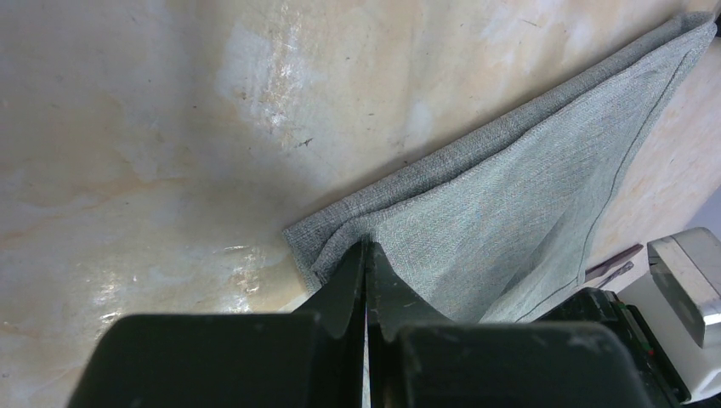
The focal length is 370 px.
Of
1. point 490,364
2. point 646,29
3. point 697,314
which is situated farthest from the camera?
point 646,29

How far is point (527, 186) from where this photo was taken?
0.196m

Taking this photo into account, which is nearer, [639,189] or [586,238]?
[586,238]

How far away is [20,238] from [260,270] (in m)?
0.064

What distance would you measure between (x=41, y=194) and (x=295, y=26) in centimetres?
6.9

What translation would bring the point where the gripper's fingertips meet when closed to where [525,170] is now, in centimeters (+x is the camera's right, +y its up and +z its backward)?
(8.0, 3.6, -3.7)

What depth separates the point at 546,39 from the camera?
0.148m

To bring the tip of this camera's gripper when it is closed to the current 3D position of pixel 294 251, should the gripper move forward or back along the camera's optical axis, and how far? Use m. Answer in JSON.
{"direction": "back", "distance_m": 0.019}

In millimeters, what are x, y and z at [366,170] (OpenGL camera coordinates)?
(0, 12, -131)

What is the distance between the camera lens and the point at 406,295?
0.297 feet

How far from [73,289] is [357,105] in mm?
93

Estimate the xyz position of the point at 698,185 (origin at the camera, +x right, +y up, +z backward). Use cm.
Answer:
(46.1, 2.5, -50.5)

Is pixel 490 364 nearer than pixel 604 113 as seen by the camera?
Yes

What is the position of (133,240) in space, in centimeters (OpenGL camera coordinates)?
(-6.2, -1.0, -9.7)

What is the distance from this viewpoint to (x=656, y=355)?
0.629 feet

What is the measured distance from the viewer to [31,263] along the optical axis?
0.283 ft

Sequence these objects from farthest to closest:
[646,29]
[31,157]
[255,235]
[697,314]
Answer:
1. [646,29]
2. [697,314]
3. [255,235]
4. [31,157]

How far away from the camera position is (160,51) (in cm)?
7.8

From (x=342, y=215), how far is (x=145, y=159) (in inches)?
2.56

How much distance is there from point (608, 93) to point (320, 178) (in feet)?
0.541

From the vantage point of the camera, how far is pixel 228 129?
9.5cm

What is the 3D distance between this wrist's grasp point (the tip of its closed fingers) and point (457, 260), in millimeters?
70

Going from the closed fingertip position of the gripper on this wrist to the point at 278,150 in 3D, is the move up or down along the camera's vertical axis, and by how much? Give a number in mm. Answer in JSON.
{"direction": "up", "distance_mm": 35}

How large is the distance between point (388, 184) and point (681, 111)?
29.8 cm

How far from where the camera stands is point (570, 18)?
0.149 metres

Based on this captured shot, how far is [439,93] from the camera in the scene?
131 mm

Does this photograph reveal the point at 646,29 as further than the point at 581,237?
No
